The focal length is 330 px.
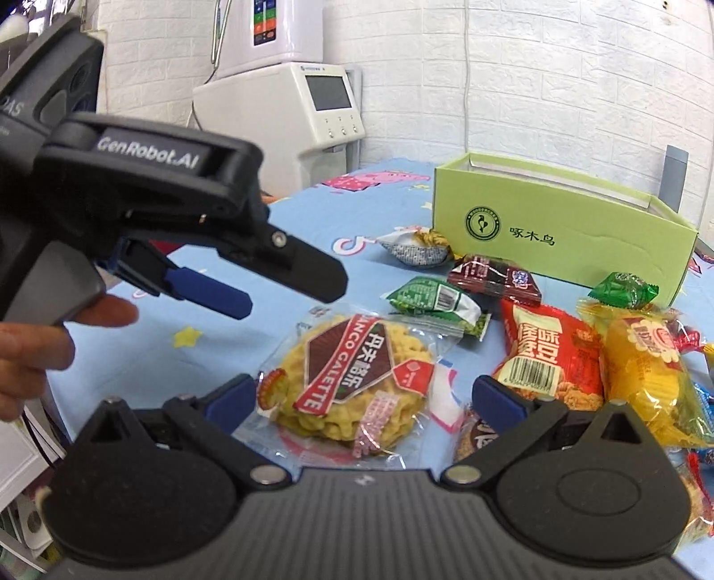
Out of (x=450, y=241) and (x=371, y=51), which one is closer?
(x=450, y=241)

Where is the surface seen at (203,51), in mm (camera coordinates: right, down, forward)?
(-551, -824, 785)

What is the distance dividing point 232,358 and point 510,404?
186mm

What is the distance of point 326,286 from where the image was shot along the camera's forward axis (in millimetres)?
131

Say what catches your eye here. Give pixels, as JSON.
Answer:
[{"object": "clear-wrapped yellow galette packet", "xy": [353, 379]}]

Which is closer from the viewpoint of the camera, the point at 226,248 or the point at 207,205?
the point at 207,205

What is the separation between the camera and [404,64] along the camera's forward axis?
720mm

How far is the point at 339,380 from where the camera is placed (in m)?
0.166

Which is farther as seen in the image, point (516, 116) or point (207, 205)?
point (516, 116)

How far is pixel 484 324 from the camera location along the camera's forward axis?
0.226 m

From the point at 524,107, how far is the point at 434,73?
0.243 meters

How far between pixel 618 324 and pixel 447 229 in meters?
0.208

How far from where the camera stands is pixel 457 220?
0.323 m

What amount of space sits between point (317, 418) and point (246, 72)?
902 mm

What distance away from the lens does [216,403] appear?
0.092 meters

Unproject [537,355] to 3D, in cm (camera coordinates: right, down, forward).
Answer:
(9.7, 3.4, 17.0)

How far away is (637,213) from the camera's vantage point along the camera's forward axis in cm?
22.5

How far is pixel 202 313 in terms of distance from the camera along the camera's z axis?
0.870ft
